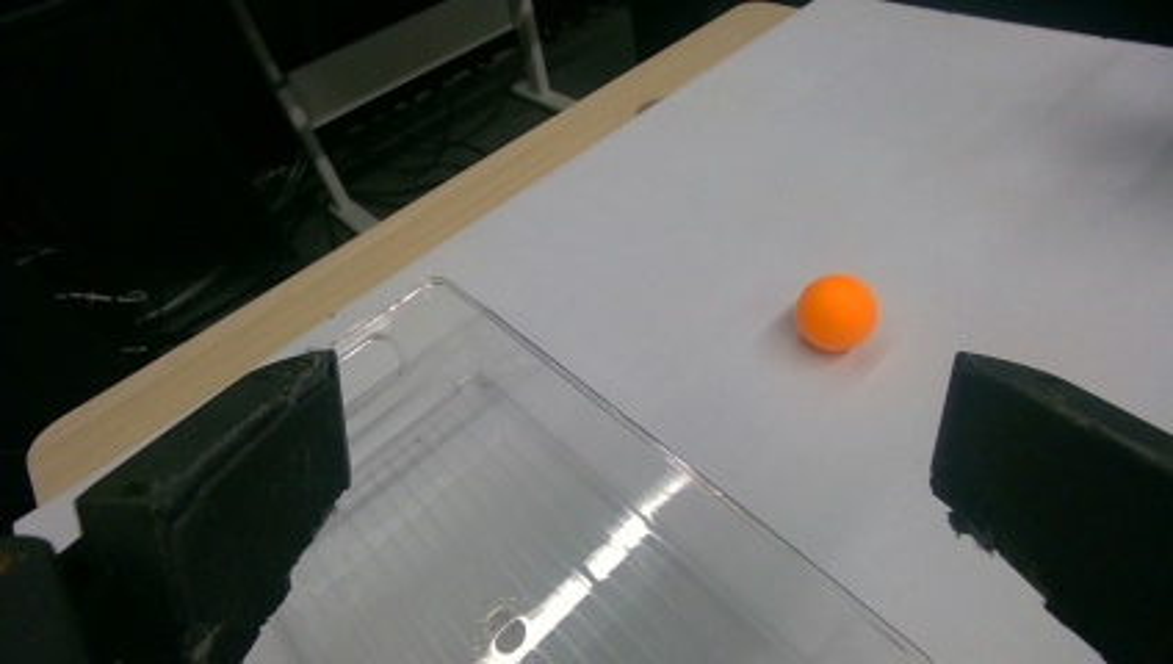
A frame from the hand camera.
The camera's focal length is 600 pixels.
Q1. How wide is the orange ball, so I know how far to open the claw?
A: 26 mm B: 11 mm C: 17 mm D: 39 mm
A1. D

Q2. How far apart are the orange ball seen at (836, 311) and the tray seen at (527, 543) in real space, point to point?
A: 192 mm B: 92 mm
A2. A

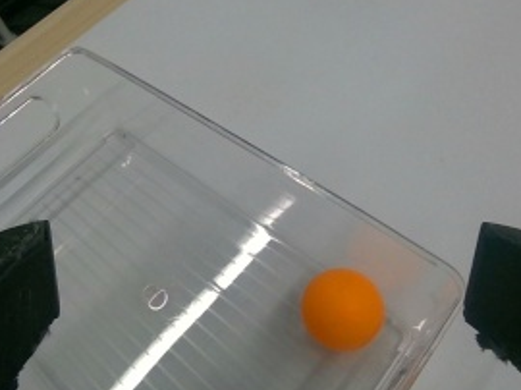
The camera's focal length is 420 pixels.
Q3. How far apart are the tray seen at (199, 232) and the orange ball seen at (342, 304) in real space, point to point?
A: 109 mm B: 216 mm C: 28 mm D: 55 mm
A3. A

